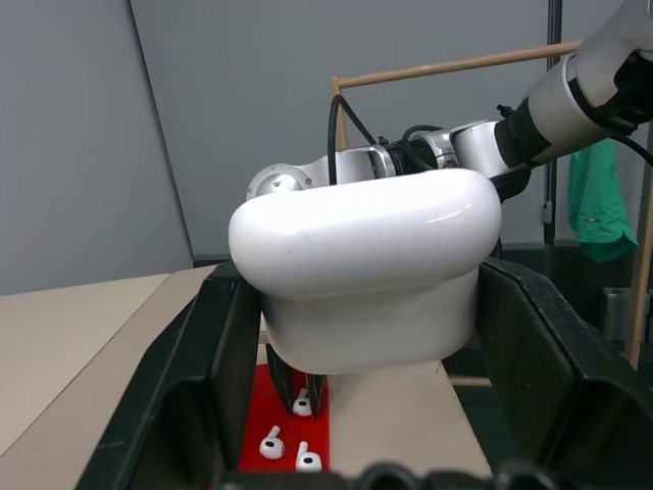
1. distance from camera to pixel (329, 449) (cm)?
28.7 centimetres
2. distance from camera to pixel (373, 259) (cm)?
7.3 centimetres
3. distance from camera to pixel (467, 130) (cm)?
34.0 centimetres
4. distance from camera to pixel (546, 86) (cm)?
29.1 centimetres
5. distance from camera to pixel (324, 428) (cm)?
30.4 centimetres
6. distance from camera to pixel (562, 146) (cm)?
30.0 centimetres
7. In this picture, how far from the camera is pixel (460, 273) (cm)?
7.8 centimetres
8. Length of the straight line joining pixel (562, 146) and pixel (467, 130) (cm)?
7.4 centimetres
